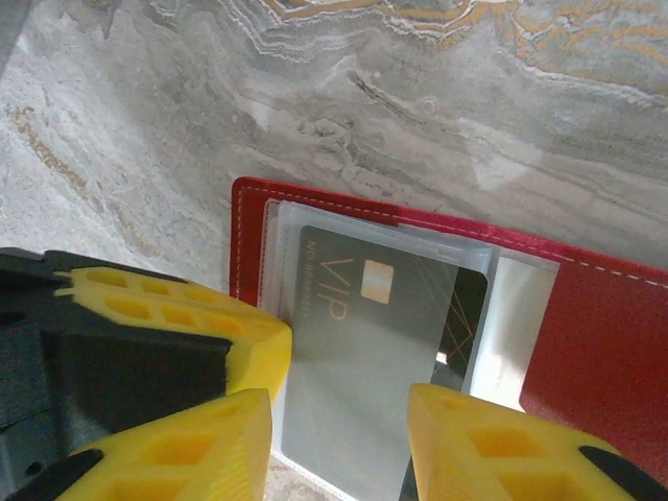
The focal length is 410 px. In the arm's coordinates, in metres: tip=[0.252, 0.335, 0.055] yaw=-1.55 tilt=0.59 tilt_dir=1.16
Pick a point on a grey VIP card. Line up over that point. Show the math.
Grey VIP card: at (372, 302)
Spot straight below the gripper: (390, 356)
Gap right in the image ≈ -0.006 m
Gap up in the image ≈ 0.016 m
Image right, in the arm's axes = (cos(yaw), sin(yaw)) = (cos(-1.55), sin(-1.55)) = (0.021, -1.000)
Image up, in the arm's axes = (-sin(yaw), cos(yaw)) = (1.000, 0.021)
Move = gap right × image right + gap up × image up = -0.006 × (0.021, -1.000) + 0.016 × (1.000, 0.021) = (0.016, 0.006) m
New position = tip + move = (0.252, 0.335) + (0.016, 0.006) = (0.268, 0.341) m
Length of the move = √(0.016² + 0.006²) = 0.017 m
Lined up before moving (within 0.02 m)? 0.017 < 0.02, so yes
